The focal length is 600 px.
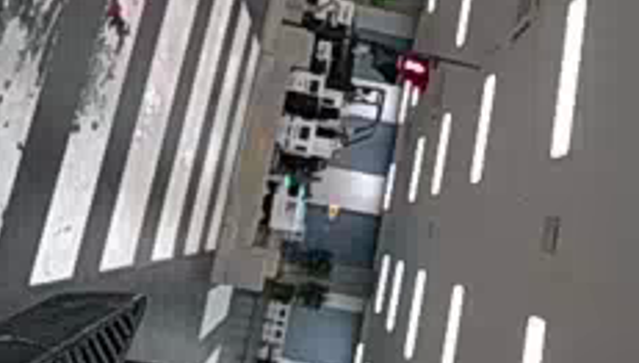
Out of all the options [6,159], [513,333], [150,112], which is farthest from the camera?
[513,333]

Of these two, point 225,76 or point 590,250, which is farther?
point 225,76

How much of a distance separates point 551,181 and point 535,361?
127.1 centimetres

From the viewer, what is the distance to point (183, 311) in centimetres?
540.0

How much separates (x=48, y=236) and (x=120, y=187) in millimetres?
723

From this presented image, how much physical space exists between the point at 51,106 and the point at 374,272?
11.57 meters

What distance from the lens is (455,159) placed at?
777.4cm

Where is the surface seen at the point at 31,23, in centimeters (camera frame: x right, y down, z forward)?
(-94.5, -52.4, 199.8)

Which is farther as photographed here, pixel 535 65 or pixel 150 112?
pixel 535 65

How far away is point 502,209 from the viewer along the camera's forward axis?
5.44 metres

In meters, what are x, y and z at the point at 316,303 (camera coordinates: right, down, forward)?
(-0.026, 2.631, 13.434)

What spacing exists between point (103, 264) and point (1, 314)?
3.071ft

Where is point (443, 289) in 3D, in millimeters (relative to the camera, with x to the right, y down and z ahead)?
(1486, 1267, 7146)

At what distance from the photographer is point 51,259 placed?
2563 mm

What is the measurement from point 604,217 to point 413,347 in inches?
209.03

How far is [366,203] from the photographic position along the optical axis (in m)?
13.43

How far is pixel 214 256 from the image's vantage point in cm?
637.2

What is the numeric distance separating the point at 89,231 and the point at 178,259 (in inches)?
77.42

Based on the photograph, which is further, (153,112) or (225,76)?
(225,76)

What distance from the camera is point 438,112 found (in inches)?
379.13

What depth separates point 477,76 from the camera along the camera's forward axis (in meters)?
7.35

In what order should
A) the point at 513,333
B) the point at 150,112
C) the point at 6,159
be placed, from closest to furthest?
the point at 6,159
the point at 150,112
the point at 513,333

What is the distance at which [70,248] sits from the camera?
2726mm
